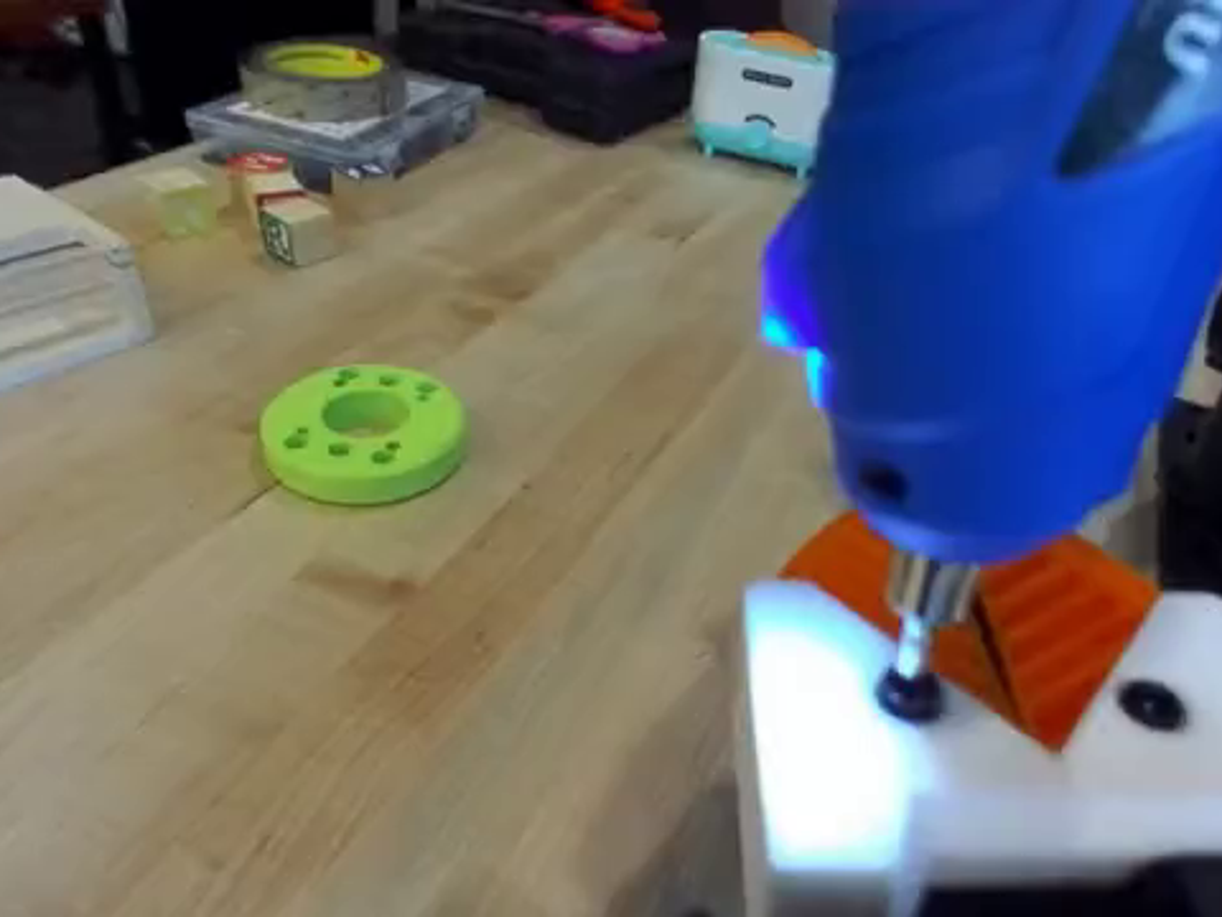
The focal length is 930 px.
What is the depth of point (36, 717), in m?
0.303
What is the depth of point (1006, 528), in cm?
10.2
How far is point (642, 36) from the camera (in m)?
0.814
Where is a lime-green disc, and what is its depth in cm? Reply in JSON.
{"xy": [362, 431], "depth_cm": 43.8}
